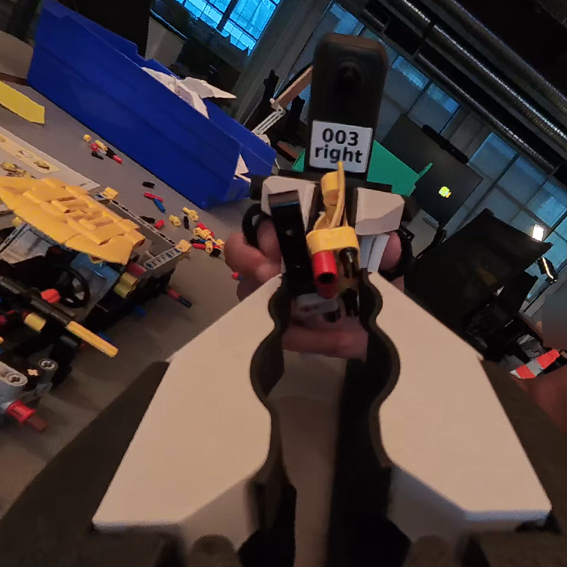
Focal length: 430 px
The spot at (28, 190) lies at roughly 22.8 cm from the camera.
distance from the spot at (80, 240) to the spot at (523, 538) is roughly 21.5 cm
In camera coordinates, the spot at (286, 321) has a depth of 12.6 cm.
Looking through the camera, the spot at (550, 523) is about 5.6 cm away.
